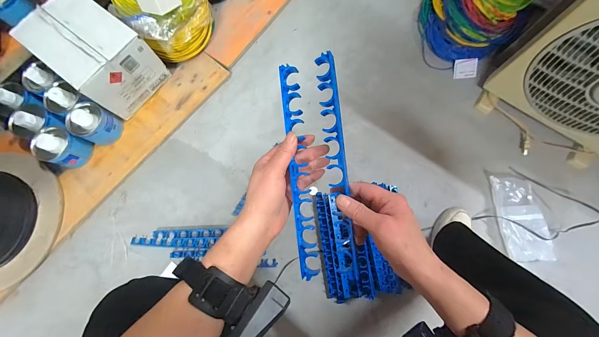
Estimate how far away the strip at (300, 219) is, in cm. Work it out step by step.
Edges: (287, 64), (310, 279)
Real size ≈ 26.0 cm
Apparent size = √((310 - 287)² + (279 - 64)²) = 216 px
Focal length ≈ 260 px
Distance from the camera = focal length × real size / apparent size = 260 × 26.0 / 216 = 31.3 cm
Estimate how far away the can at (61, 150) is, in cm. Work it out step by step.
Edges: (31, 139), (90, 158)
Real size ≈ 17.4 cm
Apparent size = √((90 - 31)² + (158 - 139)²) = 62 px
Distance from the camera = focal length × real size / apparent size = 260 × 17.4 / 62 = 73.0 cm
